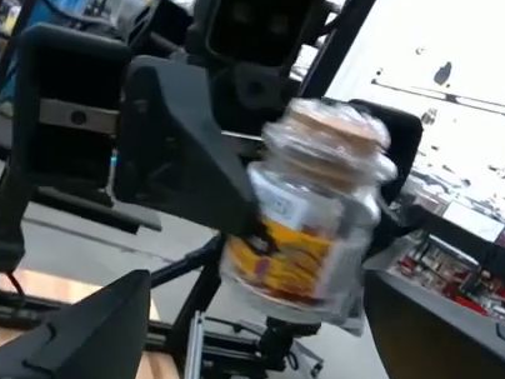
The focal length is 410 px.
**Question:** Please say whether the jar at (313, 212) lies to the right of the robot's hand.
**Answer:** Yes.

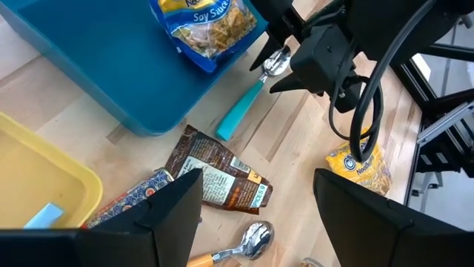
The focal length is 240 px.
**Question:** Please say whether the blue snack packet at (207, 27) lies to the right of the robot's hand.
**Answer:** No.

